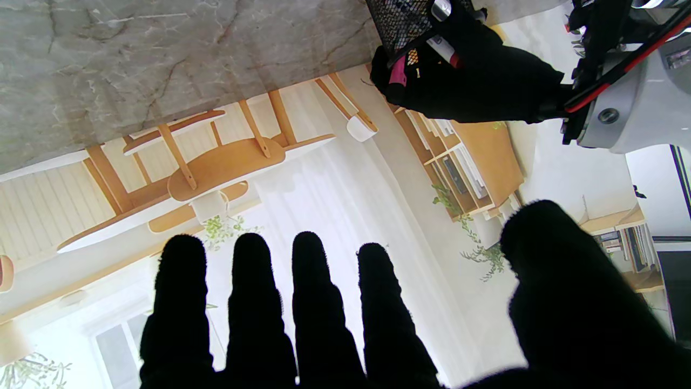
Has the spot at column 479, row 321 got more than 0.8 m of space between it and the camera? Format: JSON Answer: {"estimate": false}
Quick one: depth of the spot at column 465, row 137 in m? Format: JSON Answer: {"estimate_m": 0.582}
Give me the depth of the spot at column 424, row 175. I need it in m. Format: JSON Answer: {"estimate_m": 0.531}
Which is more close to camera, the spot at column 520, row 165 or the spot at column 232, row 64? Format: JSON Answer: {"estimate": "spot at column 232, row 64"}
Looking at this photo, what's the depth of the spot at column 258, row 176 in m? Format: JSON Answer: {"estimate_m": 0.452}
